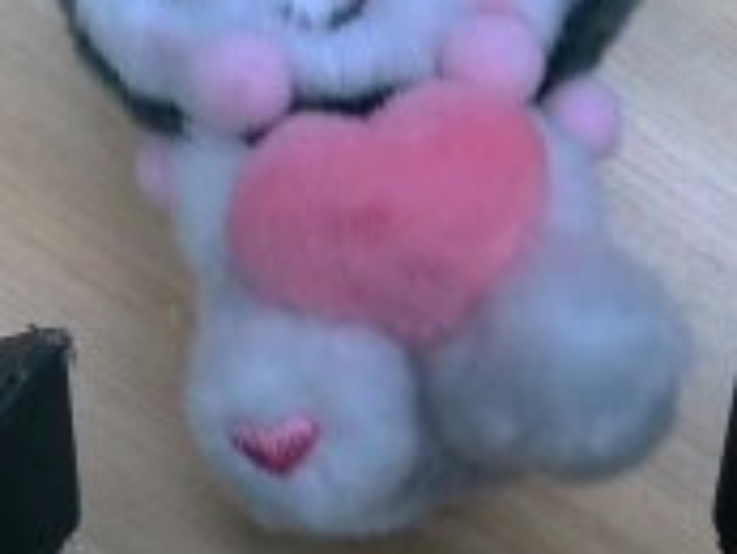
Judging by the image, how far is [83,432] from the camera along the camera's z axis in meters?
0.129

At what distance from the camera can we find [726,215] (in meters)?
0.144

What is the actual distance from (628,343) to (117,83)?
0.209 feet

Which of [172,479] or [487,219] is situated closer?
[487,219]

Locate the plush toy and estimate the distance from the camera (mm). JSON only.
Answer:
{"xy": [381, 164], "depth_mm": 86}

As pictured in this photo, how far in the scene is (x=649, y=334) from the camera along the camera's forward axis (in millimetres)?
85

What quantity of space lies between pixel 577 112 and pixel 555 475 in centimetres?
4.2

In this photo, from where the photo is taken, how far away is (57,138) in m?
0.134

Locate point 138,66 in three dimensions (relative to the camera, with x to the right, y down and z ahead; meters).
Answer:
(-0.025, -0.023, 0.101)

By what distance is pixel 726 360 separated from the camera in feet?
0.460

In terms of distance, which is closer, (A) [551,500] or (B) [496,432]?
(B) [496,432]

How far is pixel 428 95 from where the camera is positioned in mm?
91

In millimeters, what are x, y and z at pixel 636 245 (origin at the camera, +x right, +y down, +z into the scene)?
(40, -5, 141)

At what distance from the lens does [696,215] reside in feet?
0.469

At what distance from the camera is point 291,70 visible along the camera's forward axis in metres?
0.094

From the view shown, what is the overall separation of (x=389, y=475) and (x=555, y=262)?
0.025 m

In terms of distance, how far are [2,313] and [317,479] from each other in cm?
6.4

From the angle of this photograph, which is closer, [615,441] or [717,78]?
[615,441]
